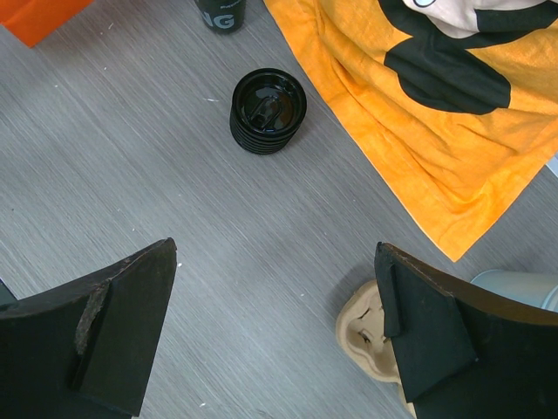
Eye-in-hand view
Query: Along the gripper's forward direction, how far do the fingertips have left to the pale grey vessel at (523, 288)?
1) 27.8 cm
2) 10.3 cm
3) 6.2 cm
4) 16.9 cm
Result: 2) 10.3 cm
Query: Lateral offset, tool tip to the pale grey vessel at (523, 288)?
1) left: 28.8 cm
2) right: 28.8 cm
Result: 2) right: 28.8 cm
